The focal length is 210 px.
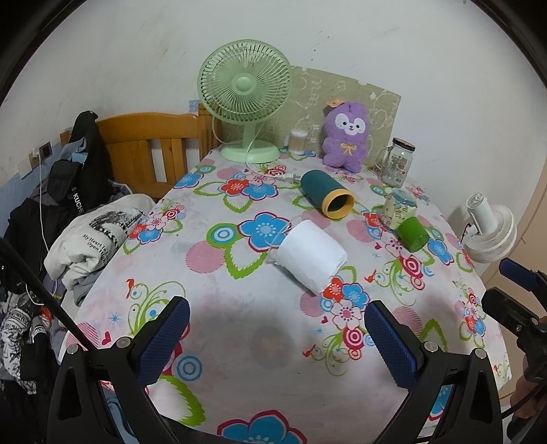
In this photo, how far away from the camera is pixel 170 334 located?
0.275ft

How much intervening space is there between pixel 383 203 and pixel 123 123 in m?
0.942

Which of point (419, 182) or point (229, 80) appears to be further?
point (419, 182)

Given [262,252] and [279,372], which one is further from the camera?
[262,252]

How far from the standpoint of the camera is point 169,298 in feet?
0.735

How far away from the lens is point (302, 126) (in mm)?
607

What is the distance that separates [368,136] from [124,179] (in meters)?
0.987

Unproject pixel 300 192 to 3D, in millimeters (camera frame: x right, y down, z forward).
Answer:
(53, -98, 442)

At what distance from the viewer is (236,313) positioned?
22.5 centimetres

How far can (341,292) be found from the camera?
0.261 metres

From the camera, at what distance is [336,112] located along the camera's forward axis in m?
0.515

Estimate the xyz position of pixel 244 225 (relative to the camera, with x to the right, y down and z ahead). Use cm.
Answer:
(-5.0, -2.0, 34.0)

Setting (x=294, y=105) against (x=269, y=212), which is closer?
(x=269, y=212)

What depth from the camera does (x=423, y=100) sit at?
0.462m

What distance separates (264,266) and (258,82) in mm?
383

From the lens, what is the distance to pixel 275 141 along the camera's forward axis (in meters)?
0.650

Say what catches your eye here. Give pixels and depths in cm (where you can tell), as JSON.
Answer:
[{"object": "green desk fan", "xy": [245, 102], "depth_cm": 39.5}, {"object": "floral tablecloth", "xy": [239, 342], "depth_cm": 19.9}, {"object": "purple plush toy", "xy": [346, 137], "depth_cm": 52.1}, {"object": "green cup", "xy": [413, 234], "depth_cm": 31.9}, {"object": "white paper-wrapped cup", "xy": [312, 254], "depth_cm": 22.7}, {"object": "glass jar", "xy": [397, 164]}]

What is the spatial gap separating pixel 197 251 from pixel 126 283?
0.115m
